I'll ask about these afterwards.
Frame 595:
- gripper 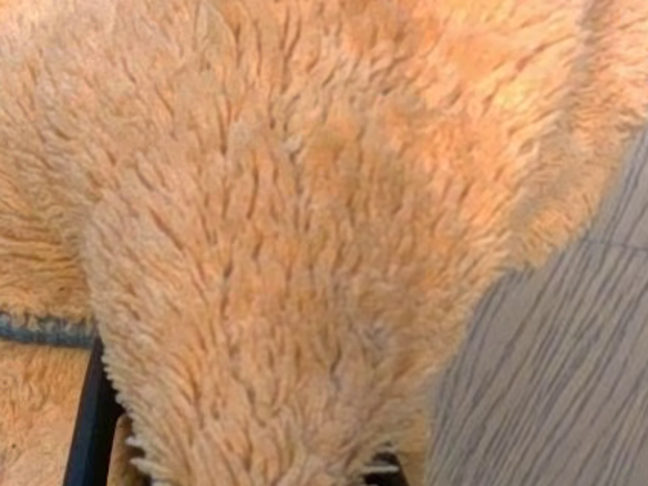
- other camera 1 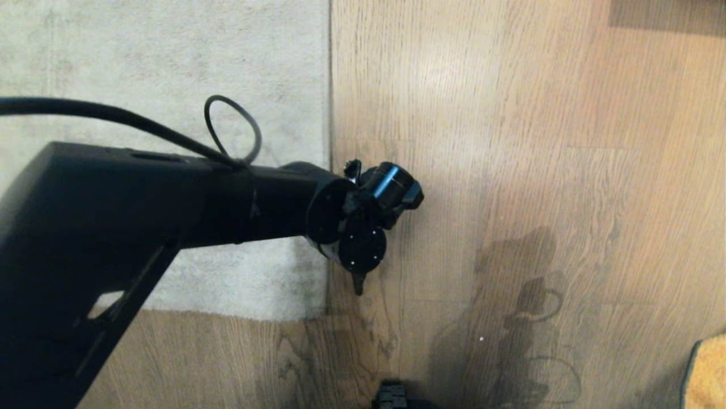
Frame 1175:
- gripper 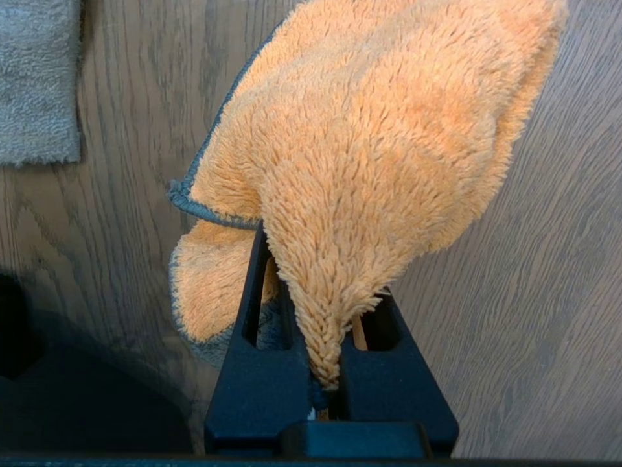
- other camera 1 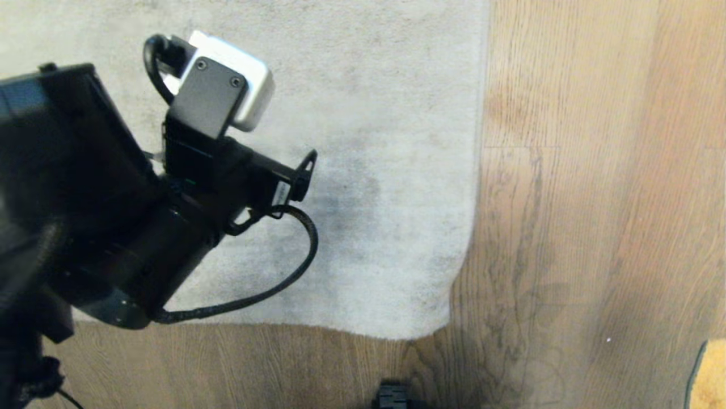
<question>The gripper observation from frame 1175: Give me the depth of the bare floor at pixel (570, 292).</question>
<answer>around 470mm</answer>
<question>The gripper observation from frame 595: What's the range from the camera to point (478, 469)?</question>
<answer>around 445mm</answer>
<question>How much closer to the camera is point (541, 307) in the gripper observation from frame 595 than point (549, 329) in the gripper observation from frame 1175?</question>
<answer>67mm</answer>
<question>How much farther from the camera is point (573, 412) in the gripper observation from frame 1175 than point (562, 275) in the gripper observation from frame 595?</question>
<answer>125mm</answer>
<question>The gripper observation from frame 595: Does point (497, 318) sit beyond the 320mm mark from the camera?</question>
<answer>yes</answer>
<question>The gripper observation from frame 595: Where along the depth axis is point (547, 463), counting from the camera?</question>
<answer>around 447mm</answer>
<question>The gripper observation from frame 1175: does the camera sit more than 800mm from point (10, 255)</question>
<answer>no</answer>
